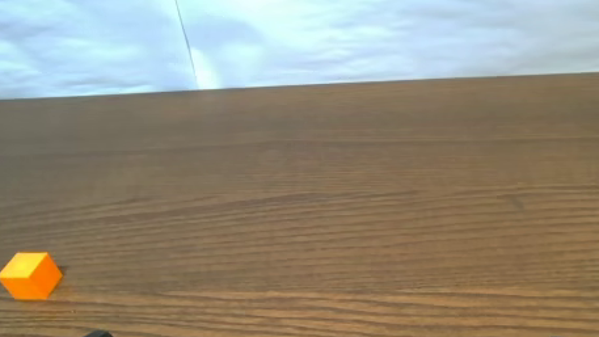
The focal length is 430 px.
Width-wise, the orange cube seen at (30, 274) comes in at 1.5 in.
